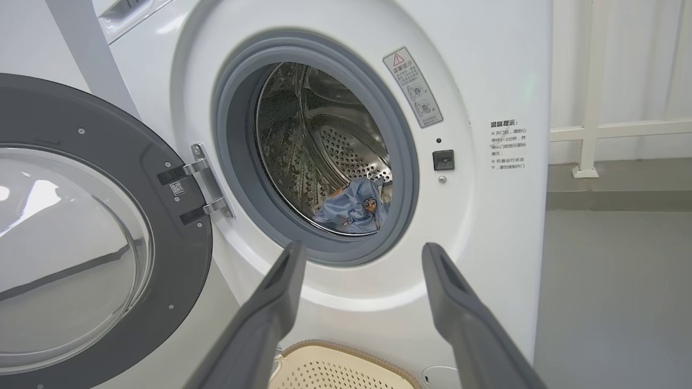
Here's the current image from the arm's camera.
Query: Along the viewing direction, how far away is the white railing at x=588, y=131?
Result: 32.7 inches.
Query: Along the viewing direction, how far away is the spot at x=609, y=377?
Result: 17.3 inches.
Query: Along the viewing direction, how far away is the spot at x=336, y=331?
Result: 19.7 inches.
Query: Along the viewing direction, how far away is the spot at x=357, y=135?
Result: 27.0 inches.
Query: Along the viewing direction, how far away is the spot at x=399, y=81?
Result: 11.5 inches.
